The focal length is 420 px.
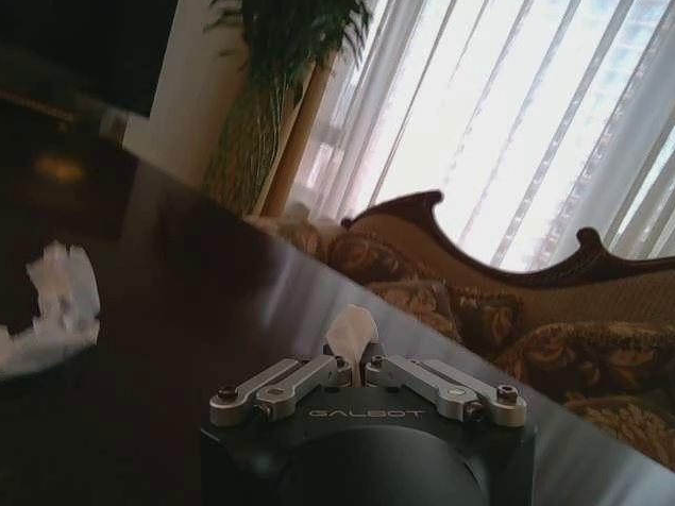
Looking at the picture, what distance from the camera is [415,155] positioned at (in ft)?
7.541

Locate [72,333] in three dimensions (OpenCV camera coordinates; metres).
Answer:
(-0.119, 0.036, 0.184)

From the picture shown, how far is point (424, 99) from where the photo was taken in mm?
2263

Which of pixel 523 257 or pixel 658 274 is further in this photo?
pixel 523 257

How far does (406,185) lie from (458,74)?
0.626 metres

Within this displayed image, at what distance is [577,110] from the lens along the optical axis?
1.899 metres

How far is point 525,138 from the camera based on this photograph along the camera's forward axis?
6.601 ft

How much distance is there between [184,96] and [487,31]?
1736 millimetres

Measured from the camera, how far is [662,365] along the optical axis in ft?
3.489

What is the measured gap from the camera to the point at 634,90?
70.61 inches

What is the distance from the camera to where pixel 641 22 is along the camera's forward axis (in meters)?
1.777

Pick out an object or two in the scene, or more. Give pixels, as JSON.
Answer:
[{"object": "small white paper wad", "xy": [350, 330]}, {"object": "dark tabletop", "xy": [211, 317]}]

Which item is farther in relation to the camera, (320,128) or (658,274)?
(320,128)

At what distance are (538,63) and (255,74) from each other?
4.405 feet

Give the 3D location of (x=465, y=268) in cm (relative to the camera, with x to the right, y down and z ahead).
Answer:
(46.7, 5.7, 152.8)

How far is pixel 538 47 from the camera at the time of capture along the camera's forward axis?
77.70 inches

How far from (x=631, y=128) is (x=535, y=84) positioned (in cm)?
46.2
